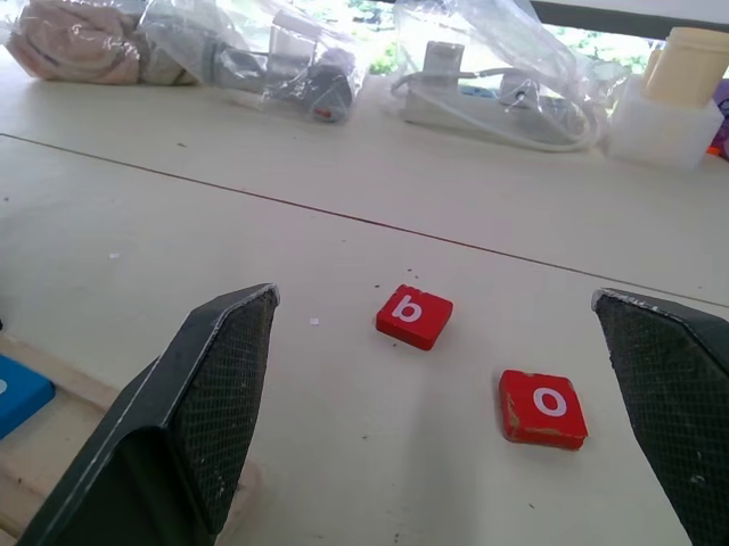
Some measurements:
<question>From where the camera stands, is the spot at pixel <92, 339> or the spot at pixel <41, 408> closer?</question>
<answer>spot at pixel <41, 408></answer>
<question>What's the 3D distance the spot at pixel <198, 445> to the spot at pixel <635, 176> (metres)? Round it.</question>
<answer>0.44</answer>
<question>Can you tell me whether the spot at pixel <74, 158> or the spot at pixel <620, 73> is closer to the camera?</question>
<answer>spot at pixel <74, 158></answer>
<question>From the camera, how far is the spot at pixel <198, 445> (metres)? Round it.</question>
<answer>0.06</answer>
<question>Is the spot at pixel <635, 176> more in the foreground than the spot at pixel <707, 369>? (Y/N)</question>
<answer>N</answer>
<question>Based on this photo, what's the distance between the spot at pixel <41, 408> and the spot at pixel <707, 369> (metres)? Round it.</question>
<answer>0.20</answer>
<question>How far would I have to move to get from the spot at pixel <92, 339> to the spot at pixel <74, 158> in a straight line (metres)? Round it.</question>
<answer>0.20</answer>
